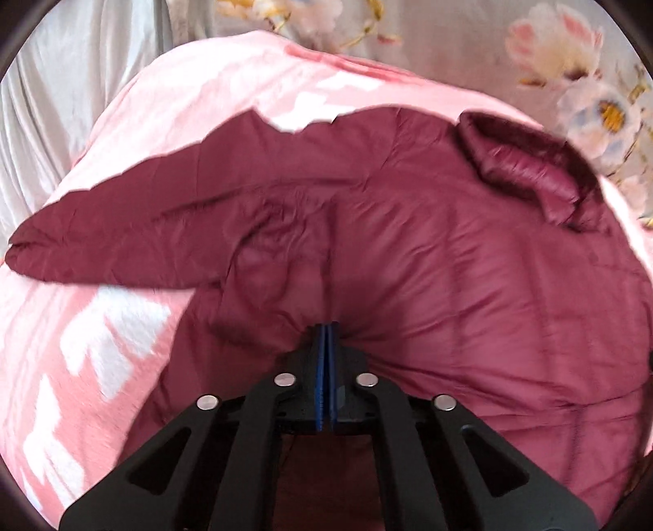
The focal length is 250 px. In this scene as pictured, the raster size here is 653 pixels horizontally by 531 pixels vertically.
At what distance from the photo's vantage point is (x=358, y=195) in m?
0.167

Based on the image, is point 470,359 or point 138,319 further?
point 138,319

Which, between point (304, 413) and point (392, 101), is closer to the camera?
point (304, 413)

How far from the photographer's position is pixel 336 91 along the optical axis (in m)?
0.305

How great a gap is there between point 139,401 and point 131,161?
0.296 meters

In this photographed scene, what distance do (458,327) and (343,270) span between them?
7.0cm

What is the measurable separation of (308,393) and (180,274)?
0.110 metres

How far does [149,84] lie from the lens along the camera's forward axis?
265mm

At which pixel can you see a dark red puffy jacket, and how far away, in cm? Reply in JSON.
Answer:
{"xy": [429, 253], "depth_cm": 14.3}

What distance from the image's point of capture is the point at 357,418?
6.2cm

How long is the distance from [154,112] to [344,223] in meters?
0.361

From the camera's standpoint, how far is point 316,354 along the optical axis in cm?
9.1

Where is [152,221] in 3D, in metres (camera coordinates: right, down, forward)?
(-0.129, -0.033, 0.152)

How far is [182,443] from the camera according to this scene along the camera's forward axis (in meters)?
0.049

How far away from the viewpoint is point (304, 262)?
138mm

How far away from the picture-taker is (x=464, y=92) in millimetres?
314

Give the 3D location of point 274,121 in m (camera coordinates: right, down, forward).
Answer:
(-0.063, -0.176, 0.267)

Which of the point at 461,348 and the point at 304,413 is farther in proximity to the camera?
the point at 461,348
